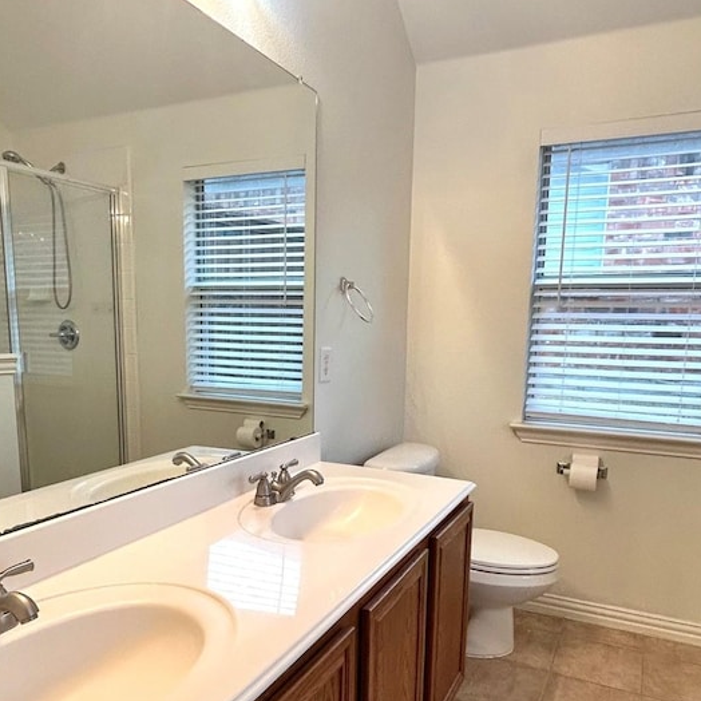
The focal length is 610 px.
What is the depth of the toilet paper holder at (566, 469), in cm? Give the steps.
Edges: (555, 470), (607, 470)
Real span ≈ 22.3 cm
Span in the image = 607 - 555 = 52 px
Depth = focal length × real span / span in the image = 610 × 22.3 / 52 = 261.6 cm
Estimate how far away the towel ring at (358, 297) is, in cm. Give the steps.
Edges: (341, 277), (372, 322)
Real span ≈ 20.3 cm
Span in the image = √((372 - 341)² + (322 - 277)²) = 55 px
Depth = focal length × real span / span in the image = 610 × 20.3 / 55 = 225.1 cm
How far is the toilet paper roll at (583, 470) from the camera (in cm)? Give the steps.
Edges: (585, 452), (585, 491)
Real span ≈ 16.4 cm
Span in the image = 491 - 452 = 39 px
Depth = focal length × real span / span in the image = 610 × 16.4 / 39 = 256.5 cm
